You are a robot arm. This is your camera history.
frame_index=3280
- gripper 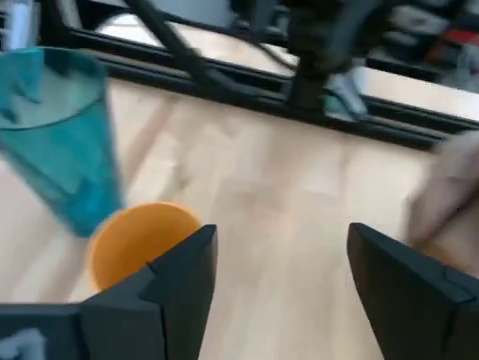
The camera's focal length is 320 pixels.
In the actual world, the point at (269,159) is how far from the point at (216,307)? 18.4 cm.
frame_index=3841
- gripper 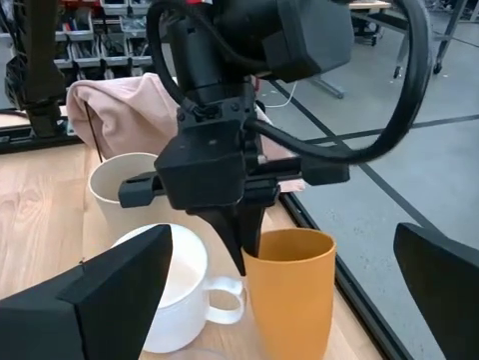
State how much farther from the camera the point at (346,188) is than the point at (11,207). 137.5 cm.
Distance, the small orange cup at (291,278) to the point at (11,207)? 46.9 cm.
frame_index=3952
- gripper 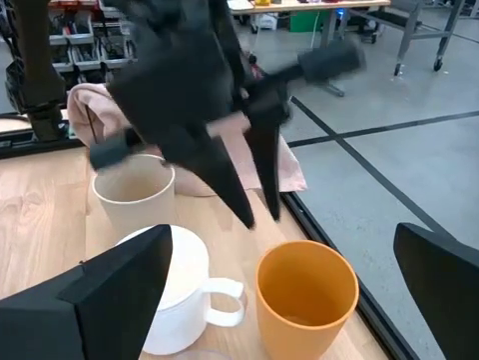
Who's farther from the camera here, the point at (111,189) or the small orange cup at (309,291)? The point at (111,189).
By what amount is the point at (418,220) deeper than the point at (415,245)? 156.8 cm.
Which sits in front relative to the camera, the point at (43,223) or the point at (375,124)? The point at (43,223).
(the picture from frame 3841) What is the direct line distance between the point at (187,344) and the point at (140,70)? 212.4 cm.
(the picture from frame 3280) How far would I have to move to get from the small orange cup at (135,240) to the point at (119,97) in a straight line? 26.6 cm.
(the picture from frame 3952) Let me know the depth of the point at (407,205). 174.8 cm.
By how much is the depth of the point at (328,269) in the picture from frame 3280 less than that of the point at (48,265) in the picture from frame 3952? 11.2 cm.
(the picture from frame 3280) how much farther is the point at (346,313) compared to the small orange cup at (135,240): 6.0 cm.
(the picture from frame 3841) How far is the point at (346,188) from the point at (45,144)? 160.7 cm.
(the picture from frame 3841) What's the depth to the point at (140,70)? 214.6 cm.
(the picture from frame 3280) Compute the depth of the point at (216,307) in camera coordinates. 28.2 cm.
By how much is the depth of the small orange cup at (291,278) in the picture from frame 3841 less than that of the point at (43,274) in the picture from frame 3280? 4.8 cm.
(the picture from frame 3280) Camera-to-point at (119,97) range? 43.1 cm.
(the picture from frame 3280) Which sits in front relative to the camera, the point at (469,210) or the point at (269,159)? The point at (469,210).
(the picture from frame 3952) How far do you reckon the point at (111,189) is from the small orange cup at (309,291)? 22.4 cm.
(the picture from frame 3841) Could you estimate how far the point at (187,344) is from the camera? 30.9 cm.
